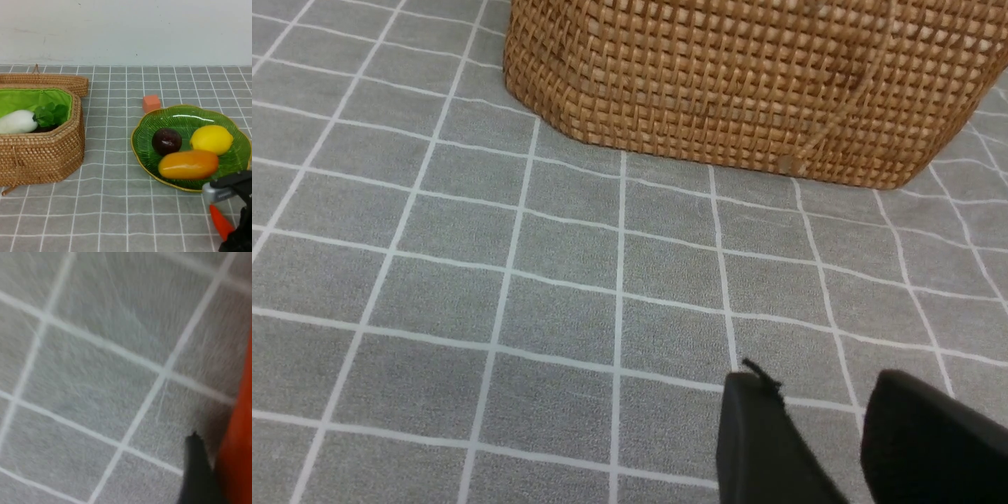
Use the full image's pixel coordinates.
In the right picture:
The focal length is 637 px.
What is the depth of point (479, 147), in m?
0.32
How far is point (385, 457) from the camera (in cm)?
19.9
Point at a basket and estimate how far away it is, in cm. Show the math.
Location: (750, 80)
Opposite edges: (510, 92), (987, 92)
Size in the image = 987 - 510 = 477 px
Actual size ≈ 24.3 cm
Depth = focal length · actual size / size in the image = 637 · 24.3 / 477 = 32.5 cm
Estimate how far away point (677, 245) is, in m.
0.29
